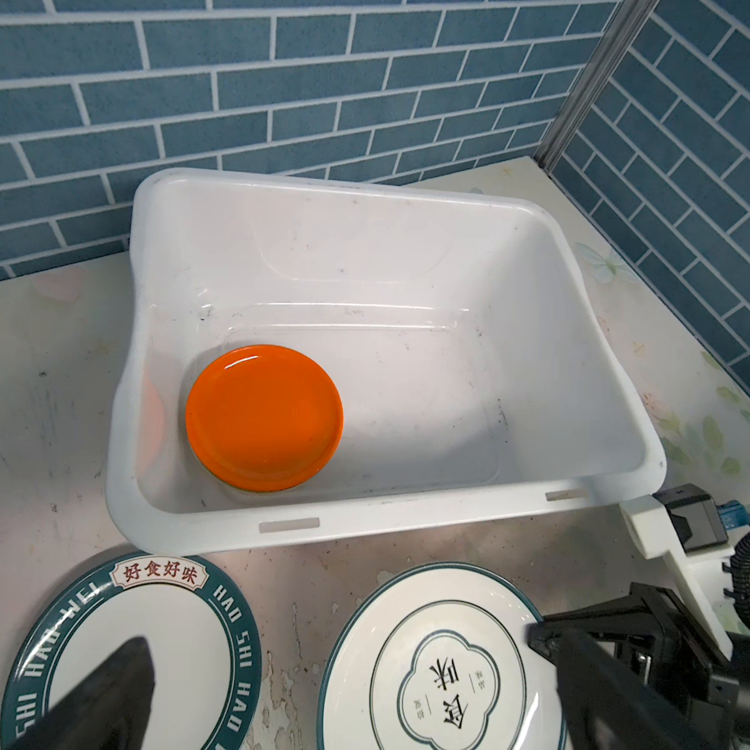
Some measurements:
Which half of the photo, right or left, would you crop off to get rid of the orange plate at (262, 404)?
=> left
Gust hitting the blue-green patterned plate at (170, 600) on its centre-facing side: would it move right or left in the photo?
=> left
